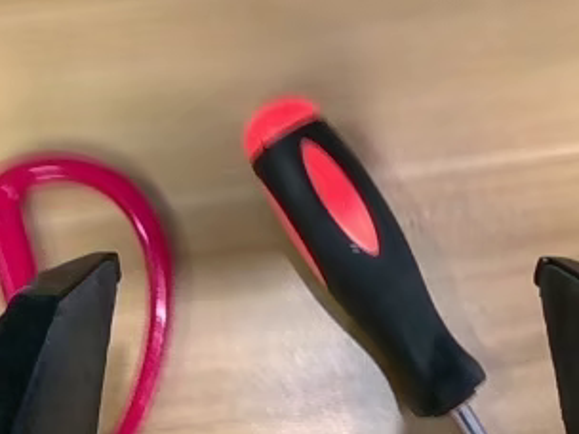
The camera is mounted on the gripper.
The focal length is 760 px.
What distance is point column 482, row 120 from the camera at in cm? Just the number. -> 20.5
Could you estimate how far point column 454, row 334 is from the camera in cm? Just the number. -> 18.7
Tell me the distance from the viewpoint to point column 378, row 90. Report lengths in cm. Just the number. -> 20.7
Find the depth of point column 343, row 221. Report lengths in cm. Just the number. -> 17.2
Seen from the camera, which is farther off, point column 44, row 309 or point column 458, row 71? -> point column 458, row 71
